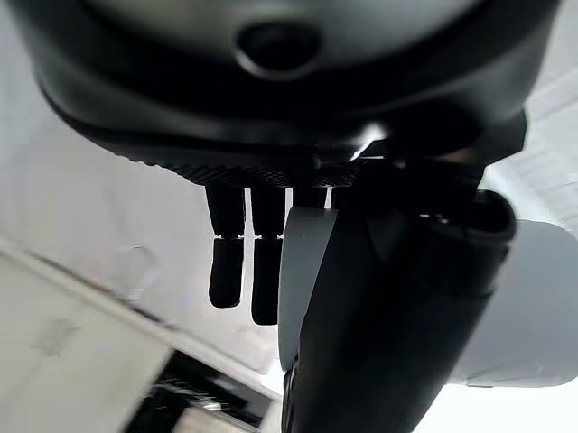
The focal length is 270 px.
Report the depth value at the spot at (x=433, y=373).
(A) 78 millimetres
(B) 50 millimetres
(A) 78 millimetres
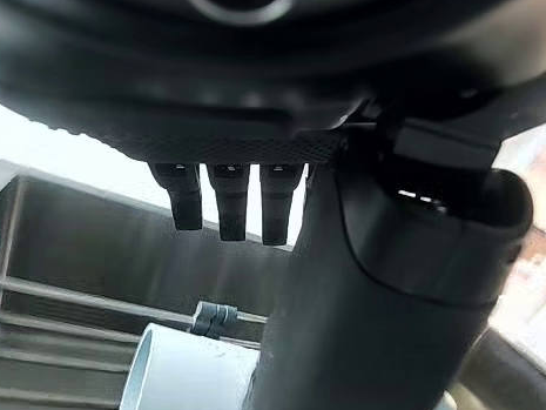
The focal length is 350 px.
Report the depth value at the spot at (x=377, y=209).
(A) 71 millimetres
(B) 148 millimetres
(A) 71 millimetres
